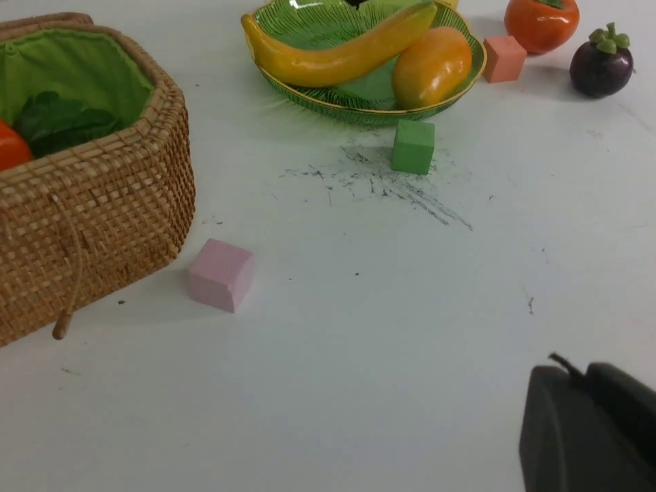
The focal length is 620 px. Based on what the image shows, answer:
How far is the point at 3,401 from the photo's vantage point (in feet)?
1.289

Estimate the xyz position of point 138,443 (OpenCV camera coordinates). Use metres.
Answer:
(-0.118, 0.122, 0.384)

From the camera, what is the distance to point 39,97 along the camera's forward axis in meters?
0.460

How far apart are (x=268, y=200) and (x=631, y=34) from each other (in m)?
0.549

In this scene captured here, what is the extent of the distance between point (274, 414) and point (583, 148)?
1.354 ft

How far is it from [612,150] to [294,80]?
1.063 ft

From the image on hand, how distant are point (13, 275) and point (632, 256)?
46.8 cm

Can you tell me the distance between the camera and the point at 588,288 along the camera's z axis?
48.9cm

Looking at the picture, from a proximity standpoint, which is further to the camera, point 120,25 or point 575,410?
point 120,25

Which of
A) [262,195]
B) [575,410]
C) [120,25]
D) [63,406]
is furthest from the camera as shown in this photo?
[120,25]

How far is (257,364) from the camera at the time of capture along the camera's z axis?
42.8 cm

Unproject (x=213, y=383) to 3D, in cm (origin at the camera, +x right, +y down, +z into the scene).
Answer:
(-7.7, 9.3, 41.6)

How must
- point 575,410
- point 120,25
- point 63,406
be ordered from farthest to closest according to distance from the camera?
point 120,25
point 63,406
point 575,410

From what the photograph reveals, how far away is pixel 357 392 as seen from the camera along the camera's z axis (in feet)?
1.388

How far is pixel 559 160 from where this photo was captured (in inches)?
23.52

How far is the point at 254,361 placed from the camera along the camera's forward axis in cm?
42.9

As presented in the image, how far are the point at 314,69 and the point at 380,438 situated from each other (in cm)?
36.6

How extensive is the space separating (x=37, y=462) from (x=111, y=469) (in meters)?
0.043

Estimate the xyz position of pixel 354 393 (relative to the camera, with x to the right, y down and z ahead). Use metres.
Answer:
(0.018, 0.101, 0.422)

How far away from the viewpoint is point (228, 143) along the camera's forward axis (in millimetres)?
582

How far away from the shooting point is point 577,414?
0.313 ft

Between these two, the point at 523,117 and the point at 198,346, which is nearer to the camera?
the point at 198,346

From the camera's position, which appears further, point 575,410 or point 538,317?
point 538,317
